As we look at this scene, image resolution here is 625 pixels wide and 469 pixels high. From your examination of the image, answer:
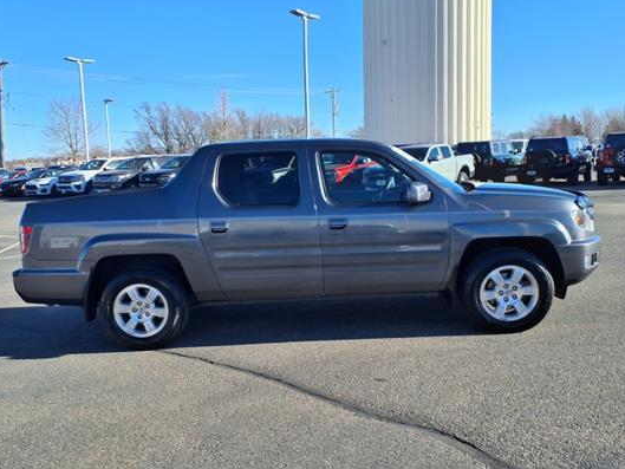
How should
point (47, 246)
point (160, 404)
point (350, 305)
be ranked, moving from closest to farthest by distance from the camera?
point (160, 404) < point (47, 246) < point (350, 305)

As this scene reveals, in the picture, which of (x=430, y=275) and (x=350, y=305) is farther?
(x=350, y=305)

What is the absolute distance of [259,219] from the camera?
18.1ft

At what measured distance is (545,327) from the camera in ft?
19.0

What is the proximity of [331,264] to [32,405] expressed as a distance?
8.61 ft

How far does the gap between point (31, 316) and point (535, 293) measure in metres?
5.48

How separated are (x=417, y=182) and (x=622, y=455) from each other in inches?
111

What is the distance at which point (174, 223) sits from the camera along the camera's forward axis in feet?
18.1

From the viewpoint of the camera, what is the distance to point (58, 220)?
5.57 m

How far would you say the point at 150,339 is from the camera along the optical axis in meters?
5.67

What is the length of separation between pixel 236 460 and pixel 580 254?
365 centimetres

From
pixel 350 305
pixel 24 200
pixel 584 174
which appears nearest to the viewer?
pixel 350 305

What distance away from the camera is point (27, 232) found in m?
5.64

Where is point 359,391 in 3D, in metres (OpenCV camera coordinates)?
(0.33, 1.11, 4.47)

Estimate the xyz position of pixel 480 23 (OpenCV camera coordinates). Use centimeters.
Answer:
(905, -1141, 3499)

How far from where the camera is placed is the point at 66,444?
3870 millimetres

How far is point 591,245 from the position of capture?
18.8ft

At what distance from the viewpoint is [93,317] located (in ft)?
19.4

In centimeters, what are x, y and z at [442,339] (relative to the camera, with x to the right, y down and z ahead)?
(114, 92, 560)

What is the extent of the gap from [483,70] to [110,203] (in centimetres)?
3344

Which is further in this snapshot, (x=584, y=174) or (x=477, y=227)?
(x=584, y=174)

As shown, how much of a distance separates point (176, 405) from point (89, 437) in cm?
65

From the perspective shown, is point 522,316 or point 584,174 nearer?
point 522,316
